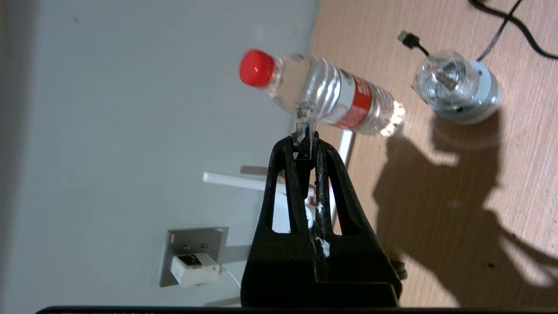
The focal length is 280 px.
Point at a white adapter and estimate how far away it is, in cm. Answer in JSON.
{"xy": [194, 268], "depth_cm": 43.3}
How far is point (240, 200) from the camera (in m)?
0.51
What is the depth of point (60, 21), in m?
0.31
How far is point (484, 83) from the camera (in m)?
0.26
